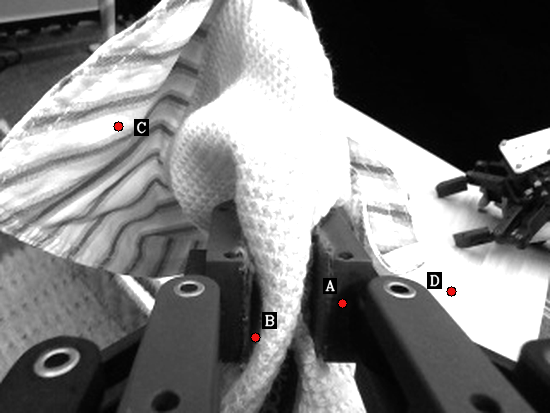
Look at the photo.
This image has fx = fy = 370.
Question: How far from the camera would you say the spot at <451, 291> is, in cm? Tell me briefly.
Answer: Depth: 44.8 cm.

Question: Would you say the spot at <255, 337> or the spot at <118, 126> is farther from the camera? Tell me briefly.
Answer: Farther: the spot at <118, 126>

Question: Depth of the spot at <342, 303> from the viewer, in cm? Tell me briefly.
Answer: Its depth is about 7.9 cm.

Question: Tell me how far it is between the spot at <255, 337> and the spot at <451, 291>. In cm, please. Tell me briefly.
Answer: Close to 42.4 cm.

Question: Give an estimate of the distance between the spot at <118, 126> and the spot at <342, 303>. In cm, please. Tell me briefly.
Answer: Around 7.8 cm.

